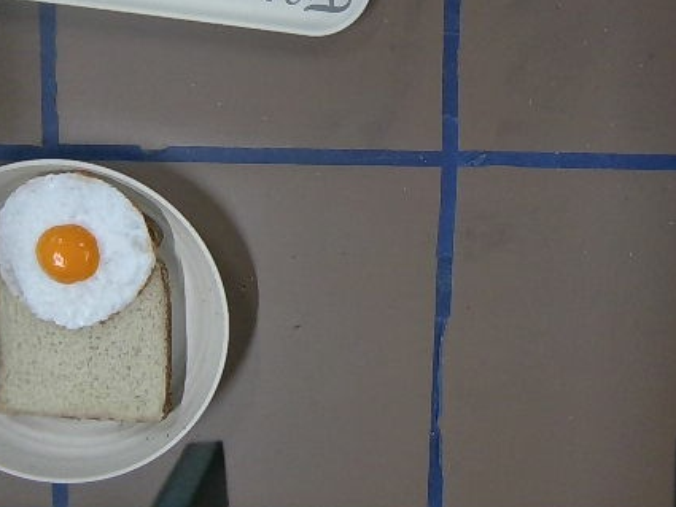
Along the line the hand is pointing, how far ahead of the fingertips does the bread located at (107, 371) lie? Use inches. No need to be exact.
Still 11 inches.
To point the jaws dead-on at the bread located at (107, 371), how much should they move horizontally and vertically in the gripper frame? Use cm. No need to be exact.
It's 19 centimetres left and 9 centimetres down.
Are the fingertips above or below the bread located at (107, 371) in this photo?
The fingertips appear below the bread located at (107, 371) in the photo.
